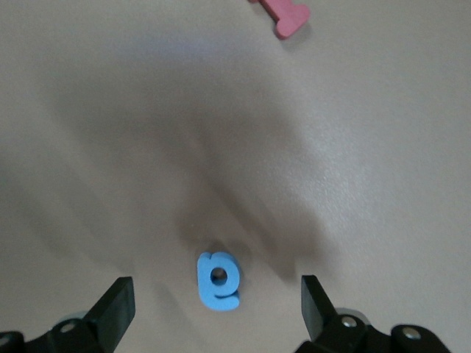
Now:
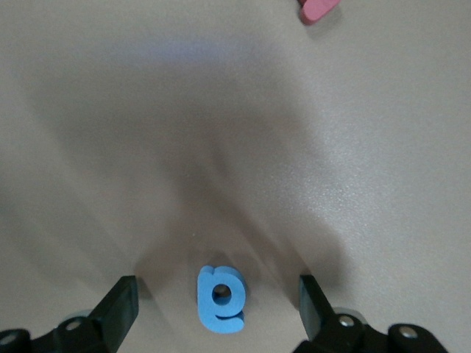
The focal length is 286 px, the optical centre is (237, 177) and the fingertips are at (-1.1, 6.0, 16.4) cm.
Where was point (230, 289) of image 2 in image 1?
[226, 272]
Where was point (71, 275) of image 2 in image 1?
[81, 255]
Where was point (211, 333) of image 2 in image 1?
[211, 311]
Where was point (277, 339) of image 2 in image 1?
[270, 315]
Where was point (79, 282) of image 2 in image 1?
[89, 261]
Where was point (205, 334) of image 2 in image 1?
[206, 311]
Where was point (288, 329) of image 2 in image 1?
[279, 305]
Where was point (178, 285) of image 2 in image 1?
[180, 269]
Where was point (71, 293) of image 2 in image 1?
[79, 271]
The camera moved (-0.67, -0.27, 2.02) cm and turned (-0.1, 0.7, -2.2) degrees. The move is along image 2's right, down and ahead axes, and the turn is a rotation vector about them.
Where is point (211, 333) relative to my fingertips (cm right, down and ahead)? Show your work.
In image 1: (211, 311)
Lens distortion: small
With the camera's turn undone = (211, 311) rotated by (0.1, -0.7, 2.2) degrees = (202, 309)
Parallax in y = 309 - 333 = -24 px
Pixels from centre = 309 - 177 = 132 px
Depth = (focal length · move down - pixels from centre · move ahead) / parallax = (286 · (-0.27) - 132 · 2.02) / (-24) = (-77.22 - 266.64) / (-24) = -343.86 / (-24) = 14.3 cm
Right of the camera = (x - centre x) · depth / focal length = (211 - 237) · 14.3 / 286 = -1.3 cm
Down from the camera = (y - centre y) · depth / focal length = (333 - 177) · 14.3 / 286 = 7.8 cm
Offset = (right, down, depth) - fingertips = (-1.3, 7.8, 14.3) - (-1.1, 6.0, 16.4) = (-0.2, 1.8, -2.1) cm
Between the fingers? maybe
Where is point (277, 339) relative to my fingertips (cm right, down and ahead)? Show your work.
In image 1: (270, 315)
Lens distortion: small
With the camera's turn undone = (270, 315) rotated by (0.1, -0.7, 2.2) degrees = (261, 315)
Parallax in y = 315 - 339 = -24 px
Pixels from centre = 315 - 177 = 138 px
Depth = (focal length · move down - pixels from centre · move ahead) / parallax = (286 · (-0.27) - 138 · 2.02) / (-24) = (-77.22 - 278.76) / (-24) = -355.98 / (-24) = 14.8 cm
Right of the camera = (x - centre x) · depth / focal length = (277 - 237) · 14.8 / 286 = 2.1 cm
Down from the camera = (y - centre y) · depth / focal length = (339 - 177) · 14.8 / 286 = 8.4 cm
Offset = (right, down, depth) - fingertips = (2.1, 8.4, 14.8) - (-1.1, 6.0, 16.4) = (3.2, 2.4, -1.6) cm
Between the fingers? no
